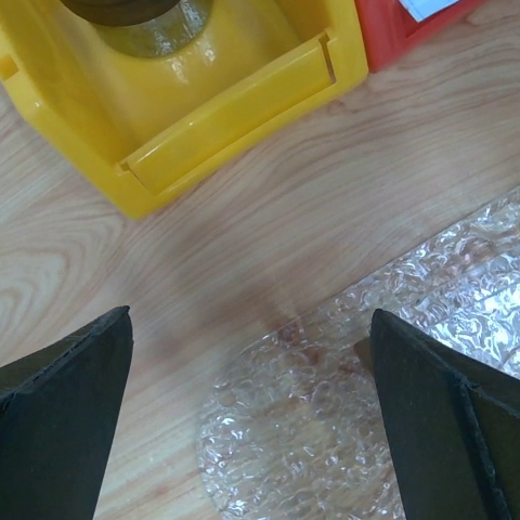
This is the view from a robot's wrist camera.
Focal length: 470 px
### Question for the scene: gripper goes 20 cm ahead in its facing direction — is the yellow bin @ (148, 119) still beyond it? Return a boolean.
False

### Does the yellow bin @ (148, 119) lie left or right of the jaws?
left

